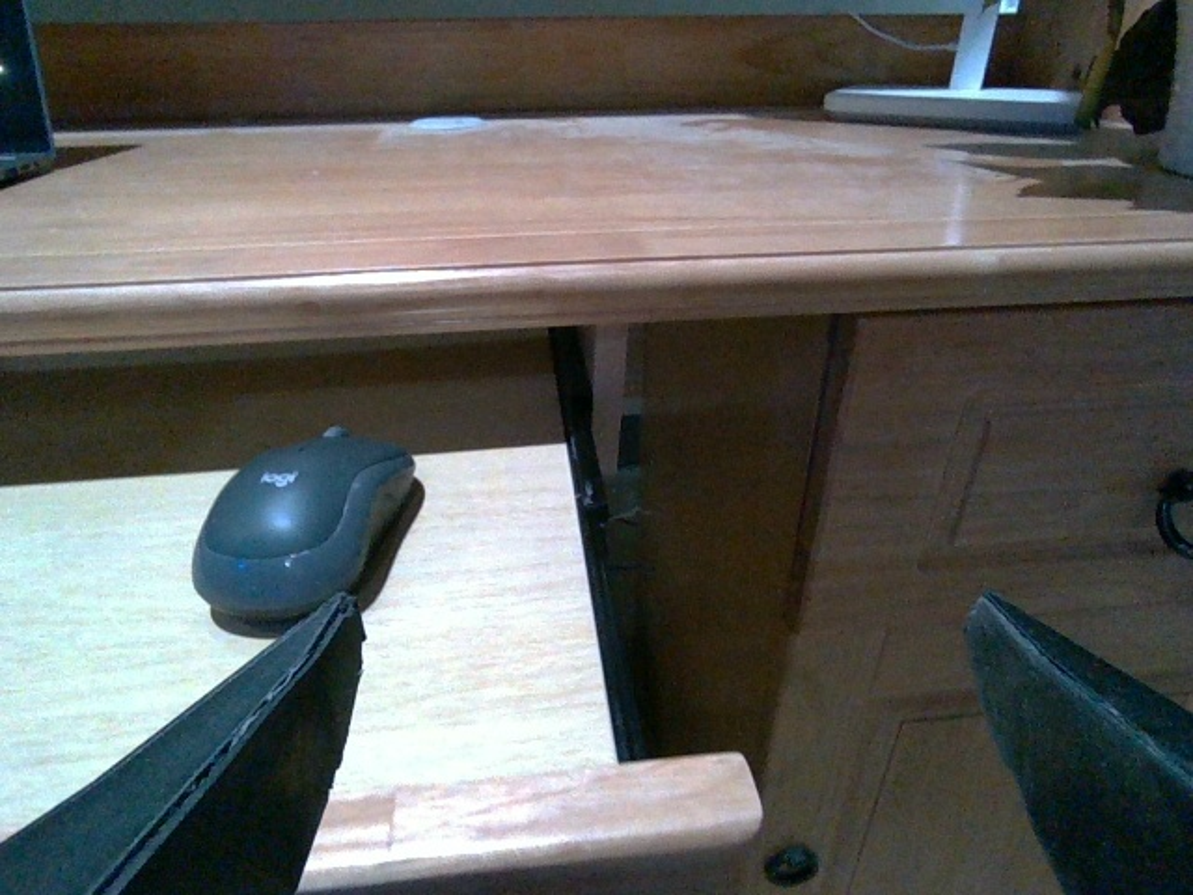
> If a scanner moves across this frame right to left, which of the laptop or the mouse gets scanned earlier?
The mouse
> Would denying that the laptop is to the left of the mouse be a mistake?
Yes
